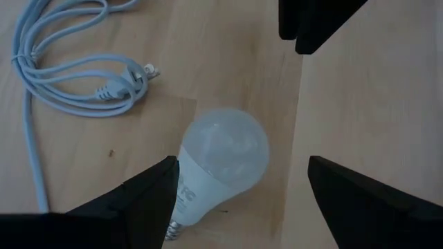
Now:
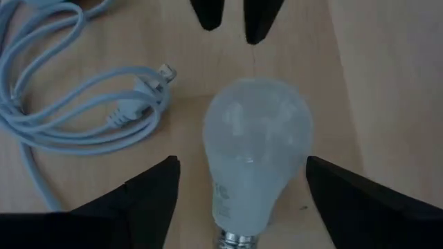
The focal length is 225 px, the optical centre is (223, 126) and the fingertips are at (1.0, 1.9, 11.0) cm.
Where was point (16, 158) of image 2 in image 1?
[17, 99]
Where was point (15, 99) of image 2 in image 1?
[34, 55]
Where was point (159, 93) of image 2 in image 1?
[141, 83]
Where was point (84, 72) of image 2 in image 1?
[92, 51]
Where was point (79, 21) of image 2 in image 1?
[102, 12]
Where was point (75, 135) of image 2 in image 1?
[67, 95]
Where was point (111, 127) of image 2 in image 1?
[95, 98]
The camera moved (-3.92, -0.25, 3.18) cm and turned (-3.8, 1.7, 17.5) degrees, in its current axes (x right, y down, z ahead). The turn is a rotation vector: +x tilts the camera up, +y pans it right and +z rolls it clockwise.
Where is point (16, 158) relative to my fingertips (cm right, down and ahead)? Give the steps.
Match in image 1: (17, 99)
Lens distortion: small
Corrected for the turn = (17, 99) rotated by (3.8, -1.7, -17.5) degrees = (3, 149)
Parallax in x = 3 - 16 = -13 px
Pixels from centre = 3 - 223 = -220 px
Depth = (focal length * move right - pixels from centre * move ahead) / parallax = (225 * (-3.92) - (-220) * 3.18) / (-13) = (-882 - (-699.6)) / (-13) = -182.4 / (-13) = 14.0 cm
Right of the camera ~ -13.1 cm
Down from the camera ~ 2.0 cm
Offset = (right, down, depth) - fingertips = (-13.1, 2.0, 14.0) - (1.0, 1.9, 11.0) = (-14.1, 0.1, 3.0) cm
Would the fingertips close on that exact spot? no
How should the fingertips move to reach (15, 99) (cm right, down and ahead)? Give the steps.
Match in image 1: (34, 55)
Lens distortion: small, but the point shifts too little to triangulate reliably
Depth ~ 14.9 cm
Right of the camera = (x - centre x) * depth / focal length = (15 - 223) * 14.9 / 225 = -13.8 cm
Down from the camera = (y - centre y) * depth / focal length = (99 - 126) * 14.9 / 225 = -1.8 cm
Offset = (right, down, depth) - fingertips = (-13.8, -1.8, 14.9) - (1.0, 1.9, 11.0) = (-14.8, -3.7, 3.9) cm
Would the fingertips close on that exact spot? no
